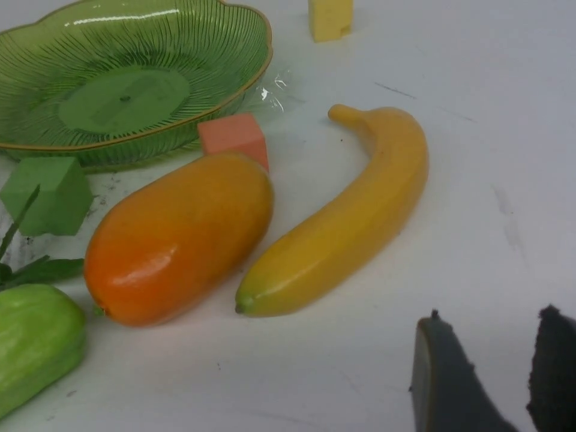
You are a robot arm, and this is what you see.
What's the depth of point 365,69 in this frame? Measure in centimeters. Answer in a sentence. It's about 45.1 cm away.
Of the plate located at 35,128 and point 299,285, which lies nearer to the camera? Tell me briefly. Looks like point 299,285.
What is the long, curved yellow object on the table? A banana
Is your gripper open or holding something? Your gripper is open and holding nothing.
Are the camera and point 309,234 less than 40 cm apart? Answer yes or no. yes
What is the depth value of the banana located at 347,222? Measure in centimeters. Tell me briefly. Close to 27.6 cm.
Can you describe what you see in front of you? A white surface holds a toy-like banana, an orange-red mango-like fruit, part of a green fruit or vegetable, some colored blocks and a green ribbed dish, with dark gripper fingers at the lower right.
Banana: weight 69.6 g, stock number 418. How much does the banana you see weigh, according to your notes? 69.6 g
